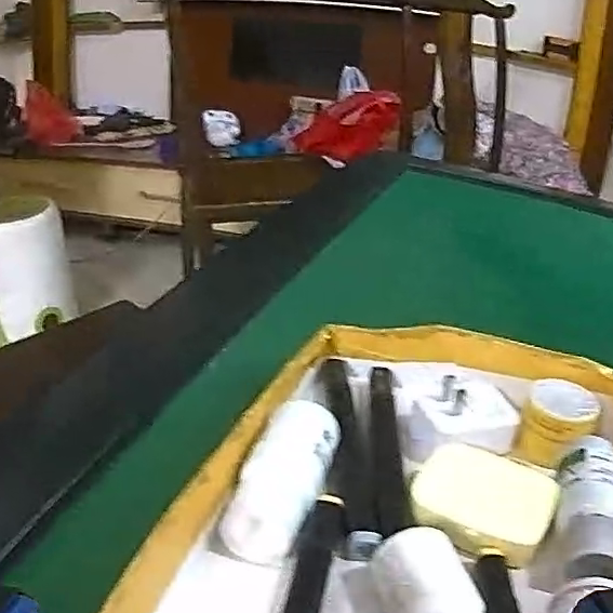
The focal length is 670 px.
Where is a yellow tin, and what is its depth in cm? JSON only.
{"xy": [483, 506], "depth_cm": 27.7}
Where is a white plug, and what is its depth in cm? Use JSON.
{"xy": [461, 414], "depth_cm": 32.2}
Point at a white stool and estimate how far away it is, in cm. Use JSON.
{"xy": [18, 284], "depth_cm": 164.8}
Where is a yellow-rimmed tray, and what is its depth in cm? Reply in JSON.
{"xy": [142, 575], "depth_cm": 21.9}
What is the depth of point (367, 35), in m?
2.08
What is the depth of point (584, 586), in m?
0.22
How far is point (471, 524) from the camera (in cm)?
27.1
